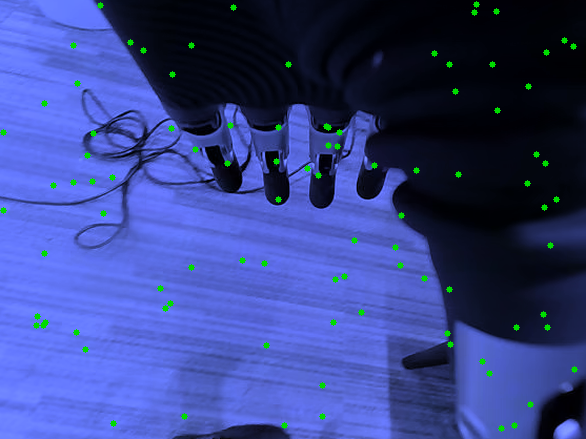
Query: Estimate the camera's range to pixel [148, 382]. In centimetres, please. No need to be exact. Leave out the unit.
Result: 54
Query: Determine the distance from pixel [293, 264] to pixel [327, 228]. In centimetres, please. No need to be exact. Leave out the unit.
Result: 12
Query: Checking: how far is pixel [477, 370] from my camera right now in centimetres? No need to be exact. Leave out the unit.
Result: 8
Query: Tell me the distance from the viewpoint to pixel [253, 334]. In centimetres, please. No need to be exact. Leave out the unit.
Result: 60
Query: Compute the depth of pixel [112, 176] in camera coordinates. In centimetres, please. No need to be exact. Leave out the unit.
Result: 75
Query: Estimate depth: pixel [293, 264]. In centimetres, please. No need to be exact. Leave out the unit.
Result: 67
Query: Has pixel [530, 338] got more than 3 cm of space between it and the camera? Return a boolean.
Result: True
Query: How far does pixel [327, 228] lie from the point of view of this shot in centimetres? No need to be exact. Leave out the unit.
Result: 73
